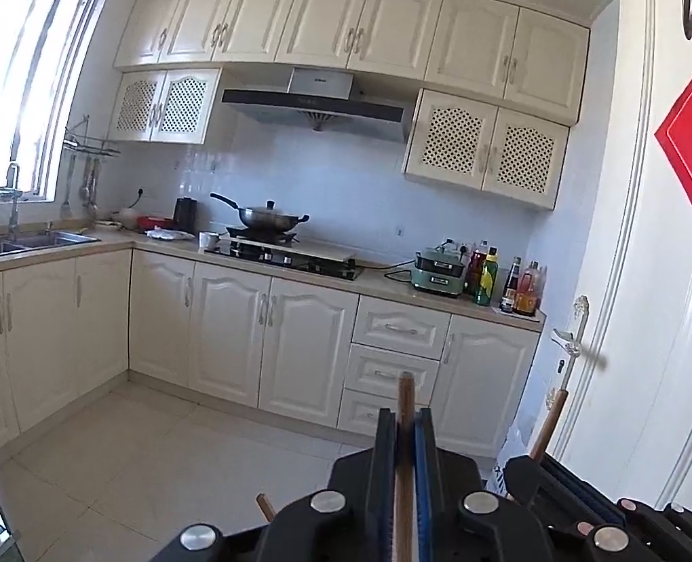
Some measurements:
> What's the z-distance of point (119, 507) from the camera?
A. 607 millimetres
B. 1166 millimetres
B. 1166 millimetres
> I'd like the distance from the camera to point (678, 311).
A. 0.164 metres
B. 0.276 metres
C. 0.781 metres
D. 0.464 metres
D. 0.464 metres
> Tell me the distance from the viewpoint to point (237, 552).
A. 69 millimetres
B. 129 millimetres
A. 69 millimetres
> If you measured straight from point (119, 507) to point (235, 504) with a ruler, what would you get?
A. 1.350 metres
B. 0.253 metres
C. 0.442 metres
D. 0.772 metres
C. 0.442 metres
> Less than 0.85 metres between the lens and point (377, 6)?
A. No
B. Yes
A. No
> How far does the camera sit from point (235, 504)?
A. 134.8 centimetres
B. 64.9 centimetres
A. 134.8 centimetres
